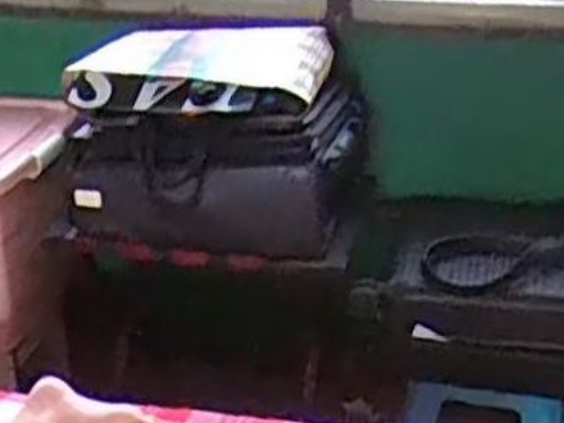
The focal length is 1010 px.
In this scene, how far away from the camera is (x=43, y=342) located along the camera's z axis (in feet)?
6.877

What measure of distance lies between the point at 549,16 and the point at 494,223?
51.2cm

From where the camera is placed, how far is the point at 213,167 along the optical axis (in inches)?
71.02

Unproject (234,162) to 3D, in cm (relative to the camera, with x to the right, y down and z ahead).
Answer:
(-8.4, -8.7, 179.2)

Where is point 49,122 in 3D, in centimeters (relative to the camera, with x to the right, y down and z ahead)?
(-49.3, -18.8, 214.9)

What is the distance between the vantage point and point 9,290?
2007 millimetres

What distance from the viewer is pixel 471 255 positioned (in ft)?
6.293

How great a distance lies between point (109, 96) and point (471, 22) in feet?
2.421

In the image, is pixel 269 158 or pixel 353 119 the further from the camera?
pixel 353 119

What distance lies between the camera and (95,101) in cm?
183.2

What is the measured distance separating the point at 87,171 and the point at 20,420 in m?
0.534

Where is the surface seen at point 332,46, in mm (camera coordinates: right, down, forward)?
(99, -325, 1992)

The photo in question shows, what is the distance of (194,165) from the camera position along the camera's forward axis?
5.947 ft

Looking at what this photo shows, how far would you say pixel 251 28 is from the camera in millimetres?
1945

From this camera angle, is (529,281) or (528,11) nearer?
(529,281)

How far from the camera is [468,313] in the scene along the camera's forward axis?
1.842 meters

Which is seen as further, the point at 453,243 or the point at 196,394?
the point at 196,394

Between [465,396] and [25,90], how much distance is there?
1136mm

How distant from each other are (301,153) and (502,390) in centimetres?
59.8

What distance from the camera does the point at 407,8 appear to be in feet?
6.782

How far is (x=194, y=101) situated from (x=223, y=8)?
34.7 cm
